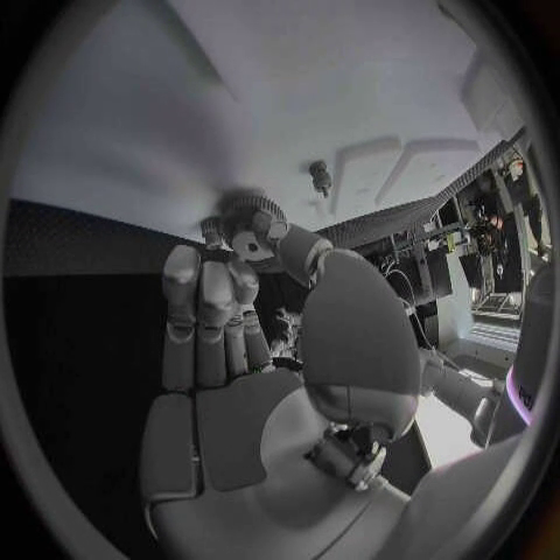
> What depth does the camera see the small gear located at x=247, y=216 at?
Close to 12 centimeters.
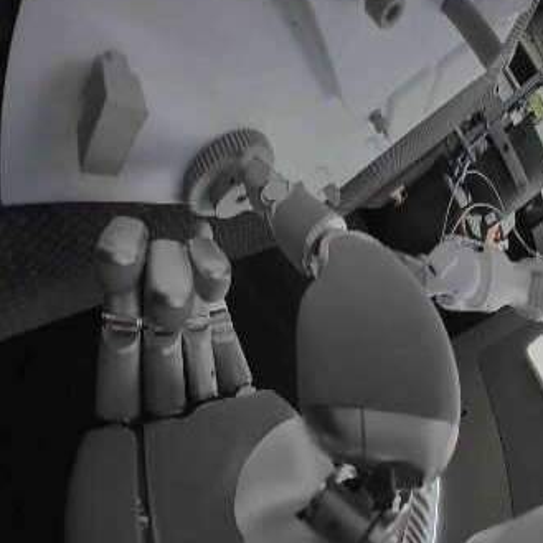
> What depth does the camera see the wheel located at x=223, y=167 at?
Close to 11 centimeters.
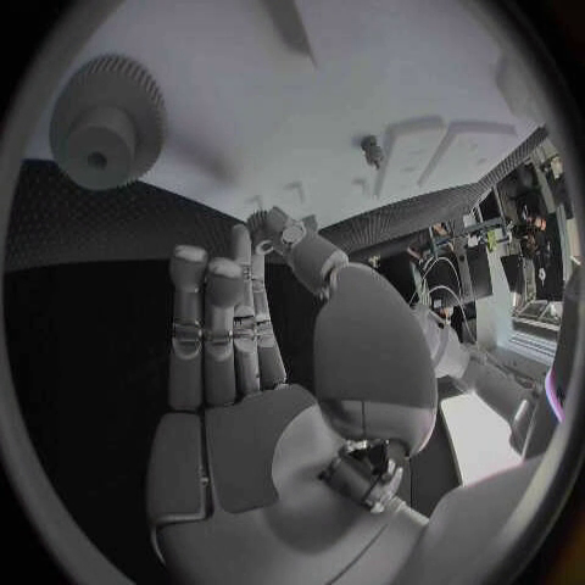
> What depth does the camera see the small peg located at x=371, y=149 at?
Close to 10 centimeters.
